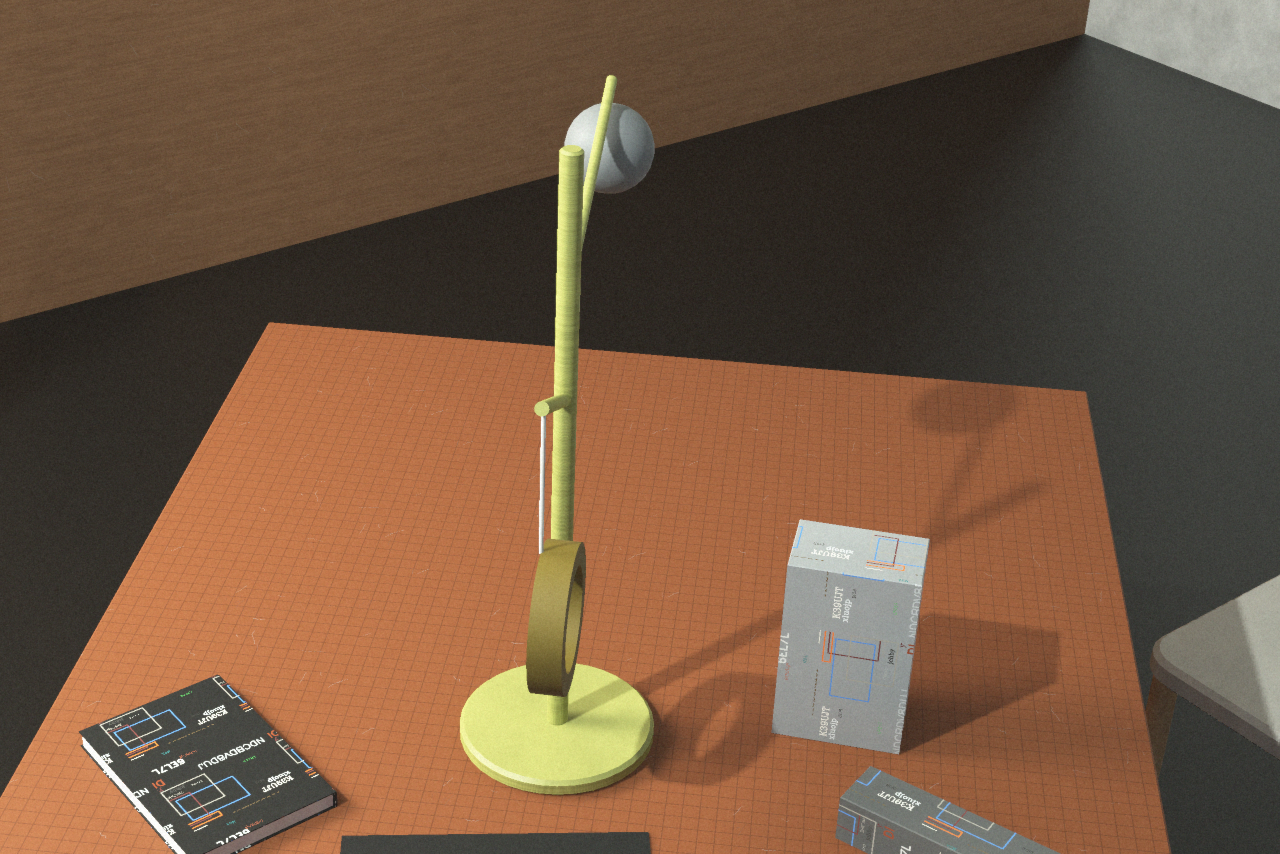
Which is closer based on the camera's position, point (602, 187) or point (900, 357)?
point (602, 187)

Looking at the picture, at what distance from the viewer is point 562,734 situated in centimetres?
153.7

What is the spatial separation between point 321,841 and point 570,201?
49.8 cm

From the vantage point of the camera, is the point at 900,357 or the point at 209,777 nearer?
the point at 209,777

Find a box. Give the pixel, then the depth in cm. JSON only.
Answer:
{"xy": [848, 635], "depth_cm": 150.8}

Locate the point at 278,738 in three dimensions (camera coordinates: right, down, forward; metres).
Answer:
(-0.273, 0.235, 1.518)

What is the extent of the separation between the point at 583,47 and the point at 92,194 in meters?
1.076

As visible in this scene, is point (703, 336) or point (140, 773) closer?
point (140, 773)

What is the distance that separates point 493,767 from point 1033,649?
1.566 feet

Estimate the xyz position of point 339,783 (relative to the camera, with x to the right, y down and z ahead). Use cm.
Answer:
(-22.4, 26.6, 149.9)

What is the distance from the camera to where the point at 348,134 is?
382.5cm

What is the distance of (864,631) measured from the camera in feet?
4.932

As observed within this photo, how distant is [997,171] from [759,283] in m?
0.793

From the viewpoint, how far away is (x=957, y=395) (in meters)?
2.047

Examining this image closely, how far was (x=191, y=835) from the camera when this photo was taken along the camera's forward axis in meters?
1.423

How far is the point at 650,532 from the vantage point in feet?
5.928

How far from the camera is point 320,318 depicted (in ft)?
11.812

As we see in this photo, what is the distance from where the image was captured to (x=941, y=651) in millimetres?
1671
